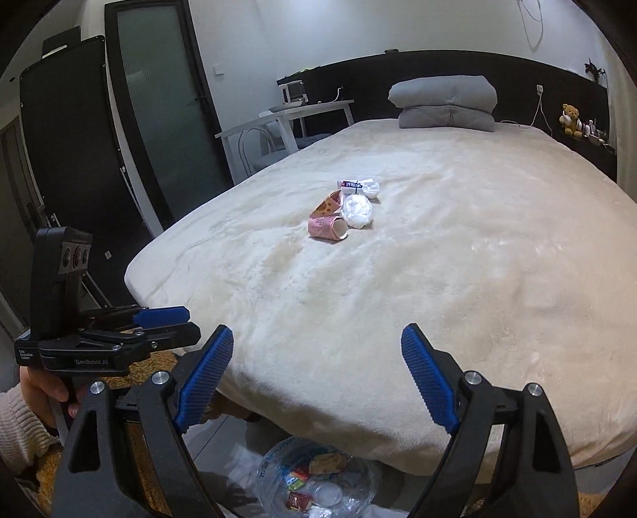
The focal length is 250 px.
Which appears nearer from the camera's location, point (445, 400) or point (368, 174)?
point (445, 400)

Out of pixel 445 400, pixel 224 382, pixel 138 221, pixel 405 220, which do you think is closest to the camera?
pixel 445 400

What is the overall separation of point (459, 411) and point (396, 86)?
167.5cm

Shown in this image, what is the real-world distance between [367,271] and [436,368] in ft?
0.695

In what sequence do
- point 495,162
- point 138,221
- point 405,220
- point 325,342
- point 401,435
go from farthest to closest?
point 138,221, point 495,162, point 405,220, point 325,342, point 401,435

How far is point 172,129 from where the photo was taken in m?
1.207

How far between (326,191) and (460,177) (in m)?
0.303

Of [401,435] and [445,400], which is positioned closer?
[445,400]

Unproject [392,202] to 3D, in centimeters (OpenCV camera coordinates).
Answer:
(13.4, -10.2, 42.3)

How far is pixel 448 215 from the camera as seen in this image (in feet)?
1.133

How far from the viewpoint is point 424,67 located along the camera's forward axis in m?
1.281

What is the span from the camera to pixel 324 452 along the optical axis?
46.2cm

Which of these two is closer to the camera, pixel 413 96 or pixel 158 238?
pixel 158 238

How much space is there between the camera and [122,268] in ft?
3.262

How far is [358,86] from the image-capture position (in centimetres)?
162.3

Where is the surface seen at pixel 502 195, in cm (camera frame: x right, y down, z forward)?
(34.7, -12.2, 35.9)

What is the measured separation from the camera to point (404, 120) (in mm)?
1295

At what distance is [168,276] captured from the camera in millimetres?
400

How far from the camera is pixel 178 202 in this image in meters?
1.364

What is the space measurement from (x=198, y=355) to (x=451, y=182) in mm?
520

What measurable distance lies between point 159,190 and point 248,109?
1.003m

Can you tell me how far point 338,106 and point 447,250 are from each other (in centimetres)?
178.6

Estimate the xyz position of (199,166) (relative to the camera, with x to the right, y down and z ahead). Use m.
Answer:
(-0.799, -0.628, 1.442)
